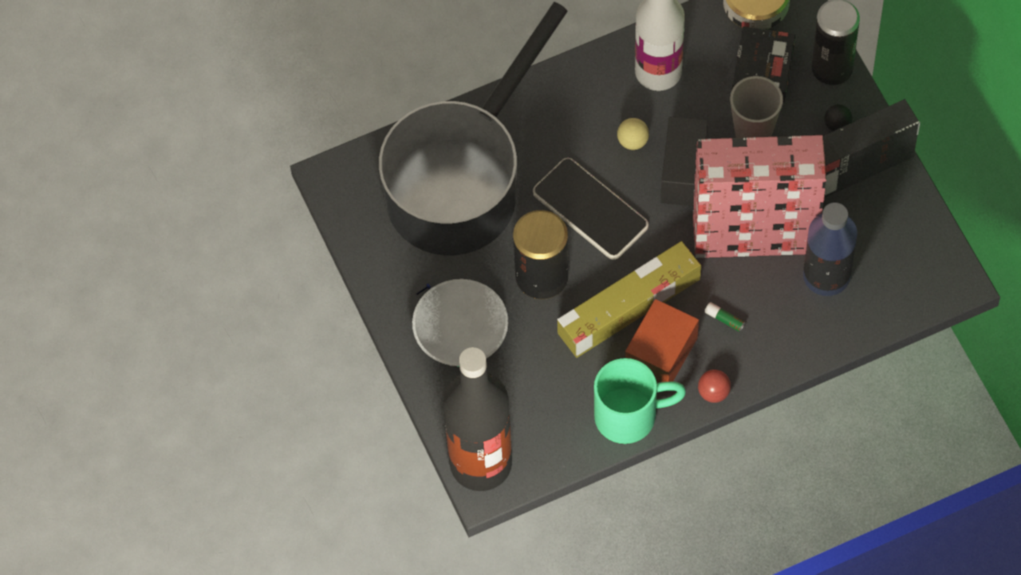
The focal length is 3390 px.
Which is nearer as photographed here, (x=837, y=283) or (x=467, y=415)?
(x=467, y=415)

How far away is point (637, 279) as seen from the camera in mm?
4168

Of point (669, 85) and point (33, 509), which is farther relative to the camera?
point (33, 509)

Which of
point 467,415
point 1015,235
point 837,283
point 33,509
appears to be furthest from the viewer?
point 33,509

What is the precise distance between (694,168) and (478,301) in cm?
31.5

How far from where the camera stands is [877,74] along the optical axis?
15.839 feet

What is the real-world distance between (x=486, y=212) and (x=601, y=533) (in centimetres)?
84.6

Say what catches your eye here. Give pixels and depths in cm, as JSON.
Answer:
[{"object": "pot", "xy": [458, 164], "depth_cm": 428.7}, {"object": "mug", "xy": [629, 400], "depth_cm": 414.1}]

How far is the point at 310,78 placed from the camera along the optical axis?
519.1 cm

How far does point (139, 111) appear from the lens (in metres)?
5.174

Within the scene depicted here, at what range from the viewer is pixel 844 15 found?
4217 mm

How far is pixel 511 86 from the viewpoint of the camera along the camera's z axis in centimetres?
422.4

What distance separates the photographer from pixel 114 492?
16.089 feet

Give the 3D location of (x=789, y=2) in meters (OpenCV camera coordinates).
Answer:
(0.358, -0.366, 4.363)

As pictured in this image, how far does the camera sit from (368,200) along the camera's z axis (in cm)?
427.2

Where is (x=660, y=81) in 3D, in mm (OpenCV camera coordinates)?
(191, -261, 4310)

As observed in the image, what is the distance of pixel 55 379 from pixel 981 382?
1.356m

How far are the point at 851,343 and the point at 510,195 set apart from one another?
458 millimetres
